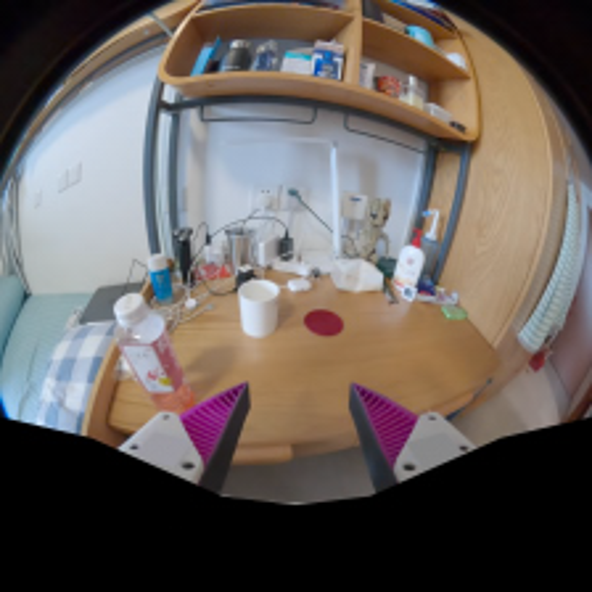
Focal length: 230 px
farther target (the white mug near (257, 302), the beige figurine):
the beige figurine
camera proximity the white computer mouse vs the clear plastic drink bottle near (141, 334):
the clear plastic drink bottle
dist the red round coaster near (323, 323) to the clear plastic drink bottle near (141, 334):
370 mm
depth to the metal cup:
579 mm
